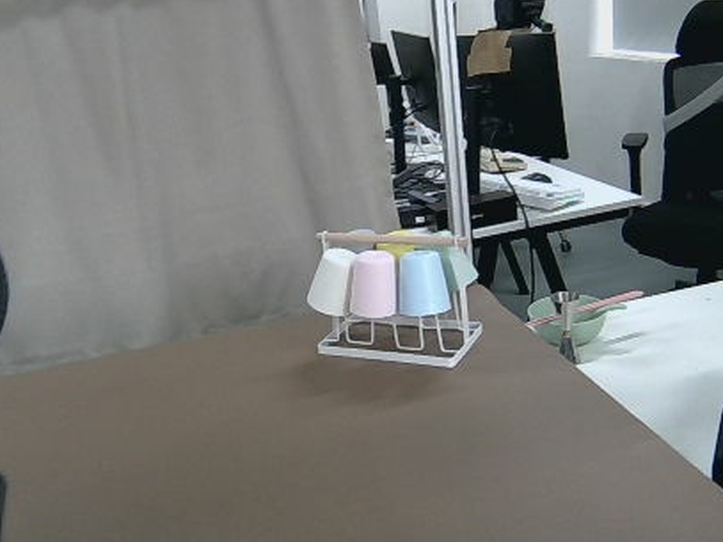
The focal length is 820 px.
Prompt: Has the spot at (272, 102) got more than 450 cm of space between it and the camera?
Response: no

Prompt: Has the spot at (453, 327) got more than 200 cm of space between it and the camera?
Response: no

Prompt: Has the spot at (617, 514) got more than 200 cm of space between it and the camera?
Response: no

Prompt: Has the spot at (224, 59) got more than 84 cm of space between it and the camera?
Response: yes

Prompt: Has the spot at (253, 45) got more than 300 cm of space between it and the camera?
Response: no

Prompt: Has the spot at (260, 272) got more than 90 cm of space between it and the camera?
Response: yes

